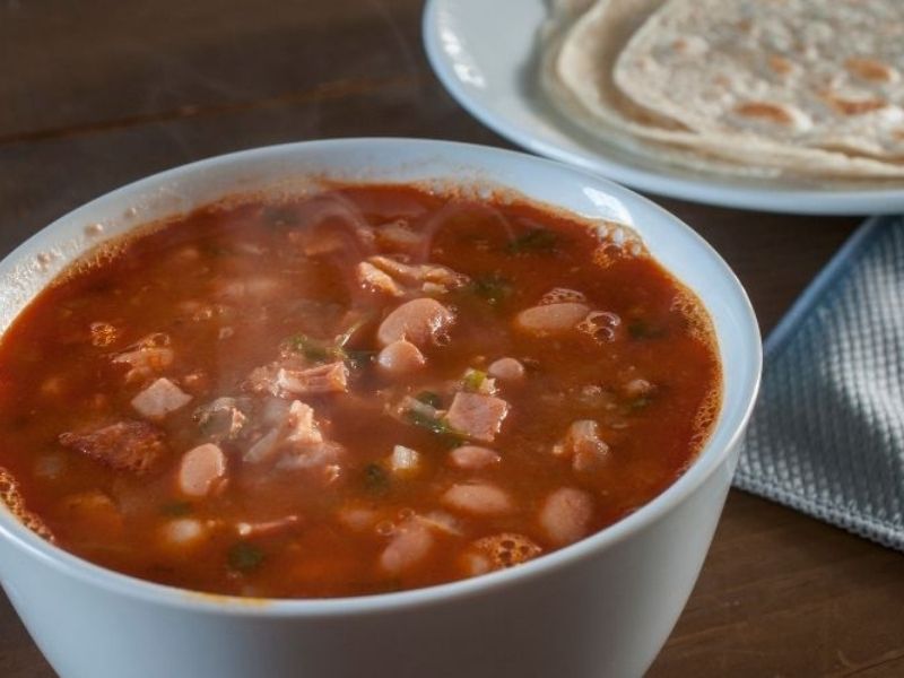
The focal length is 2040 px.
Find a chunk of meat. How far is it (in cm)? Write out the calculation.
Position in the image: (121, 445)
Endpoints: (60, 440), (166, 450)
Span in pixels = √((166 − 60)² + (450 − 440)²) = 106 px
Actual span ≈ 2.0 cm
Depth = focal length × actual span ÷ span in pixels = 2040 × 2.0 ÷ 106 = 38.5 cm
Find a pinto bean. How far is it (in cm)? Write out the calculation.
Position in the image: (415, 322)
Endpoints: (376, 333), (451, 311)
Span in pixels = √((451 − 376)² + (333 − 311)²) = 78 px
Actual span ≈ 1.6 cm
Depth = focal length × actual span ÷ span in pixels = 2040 × 1.6 ÷ 78 = 41.8 cm
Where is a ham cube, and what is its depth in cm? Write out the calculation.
Position in the image: (477, 415)
Endpoints: (446, 414), (504, 418)
Span in pixels = √((504 − 446)² + (418 − 414)²) = 58 px
Actual span ≈ 1.1 cm
Depth = focal length × actual span ÷ span in pixels = 2040 × 1.1 ÷ 58 = 38.7 cm
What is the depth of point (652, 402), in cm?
38.6
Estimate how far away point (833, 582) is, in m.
0.417
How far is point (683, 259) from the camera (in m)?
0.413
